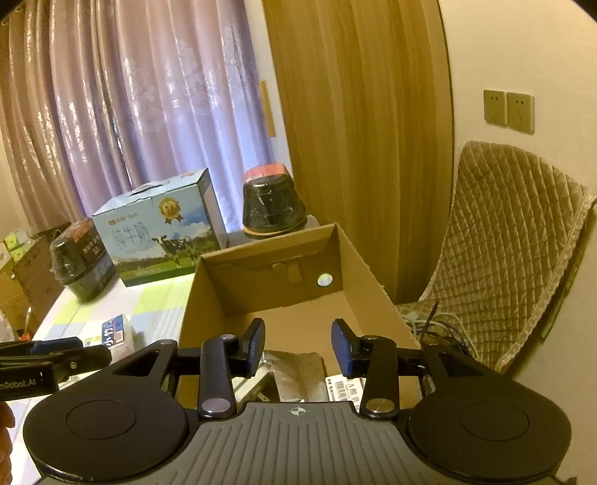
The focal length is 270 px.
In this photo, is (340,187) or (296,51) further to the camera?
(340,187)

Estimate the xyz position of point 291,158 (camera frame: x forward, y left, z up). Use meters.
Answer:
(0.677, 0.018, 0.251)

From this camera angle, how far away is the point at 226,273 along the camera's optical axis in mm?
421

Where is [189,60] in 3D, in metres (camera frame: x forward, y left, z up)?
(1.099, 0.563, 1.016)

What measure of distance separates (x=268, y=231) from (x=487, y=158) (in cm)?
55.0

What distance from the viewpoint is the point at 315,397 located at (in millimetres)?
281

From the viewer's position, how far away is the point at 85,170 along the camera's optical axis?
1238 millimetres

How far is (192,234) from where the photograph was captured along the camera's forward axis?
558 millimetres

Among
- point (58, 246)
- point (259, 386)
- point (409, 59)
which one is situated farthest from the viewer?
point (409, 59)

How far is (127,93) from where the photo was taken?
3.614 ft

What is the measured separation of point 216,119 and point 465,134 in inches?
45.84

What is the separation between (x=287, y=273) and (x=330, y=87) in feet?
1.576

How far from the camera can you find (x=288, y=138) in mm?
650

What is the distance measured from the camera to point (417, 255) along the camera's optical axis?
2.987 feet

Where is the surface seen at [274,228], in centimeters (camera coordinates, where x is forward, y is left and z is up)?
(51.7, 4.5, 5.4)

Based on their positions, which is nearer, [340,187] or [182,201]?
[182,201]

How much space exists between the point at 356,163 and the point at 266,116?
18.36 inches

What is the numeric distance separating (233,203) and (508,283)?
4.458ft

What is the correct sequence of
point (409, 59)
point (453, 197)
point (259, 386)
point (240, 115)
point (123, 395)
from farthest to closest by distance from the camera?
1. point (240, 115)
2. point (453, 197)
3. point (409, 59)
4. point (259, 386)
5. point (123, 395)

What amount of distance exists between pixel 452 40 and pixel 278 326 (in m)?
0.863

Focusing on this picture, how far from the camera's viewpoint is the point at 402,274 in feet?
3.082

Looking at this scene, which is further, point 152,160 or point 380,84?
point 152,160

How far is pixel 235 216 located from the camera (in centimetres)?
152.5
